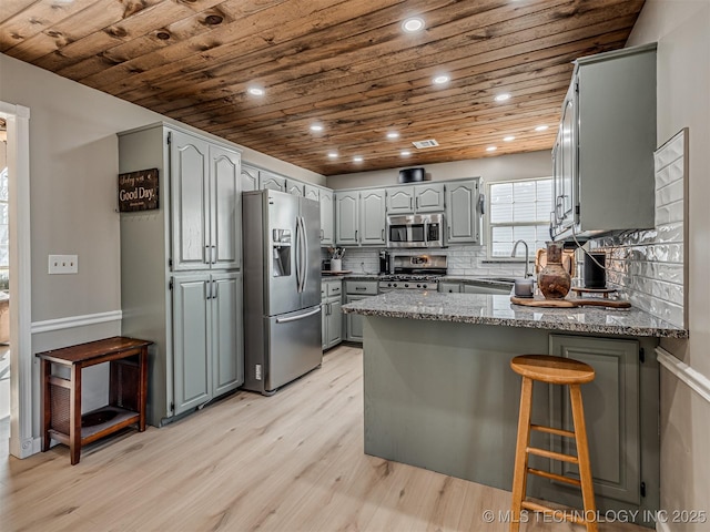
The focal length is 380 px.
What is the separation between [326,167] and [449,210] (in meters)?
1.89

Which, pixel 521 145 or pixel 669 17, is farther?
pixel 521 145

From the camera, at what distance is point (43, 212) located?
8.09ft

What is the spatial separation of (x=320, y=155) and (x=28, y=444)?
12.7 ft

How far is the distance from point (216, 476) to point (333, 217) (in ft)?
13.0

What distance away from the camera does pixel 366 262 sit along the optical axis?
5.76 metres

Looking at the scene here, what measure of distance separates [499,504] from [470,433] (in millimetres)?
337

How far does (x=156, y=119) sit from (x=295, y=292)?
1953 mm

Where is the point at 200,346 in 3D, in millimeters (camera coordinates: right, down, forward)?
(-1226, 637, 3002)

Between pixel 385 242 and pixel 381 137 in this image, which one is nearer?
pixel 381 137

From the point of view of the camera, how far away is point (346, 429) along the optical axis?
107 inches

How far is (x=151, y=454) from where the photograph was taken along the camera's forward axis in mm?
2377

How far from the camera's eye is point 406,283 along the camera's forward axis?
487 cm

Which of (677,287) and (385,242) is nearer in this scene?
(677,287)

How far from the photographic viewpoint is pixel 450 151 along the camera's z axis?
184 inches

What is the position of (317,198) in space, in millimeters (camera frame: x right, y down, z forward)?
(-505, -913, 5152)

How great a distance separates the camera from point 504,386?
198cm

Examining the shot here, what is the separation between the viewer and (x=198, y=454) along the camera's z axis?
2379 millimetres

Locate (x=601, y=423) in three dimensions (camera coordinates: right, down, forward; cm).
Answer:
(115, 74, 177)

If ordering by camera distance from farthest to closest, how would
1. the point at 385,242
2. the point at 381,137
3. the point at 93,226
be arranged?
1. the point at 385,242
2. the point at 381,137
3. the point at 93,226

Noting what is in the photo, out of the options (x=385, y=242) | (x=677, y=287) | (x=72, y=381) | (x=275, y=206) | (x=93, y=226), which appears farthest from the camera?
(x=385, y=242)

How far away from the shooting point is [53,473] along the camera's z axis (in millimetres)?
2174

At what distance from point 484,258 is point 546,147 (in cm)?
153
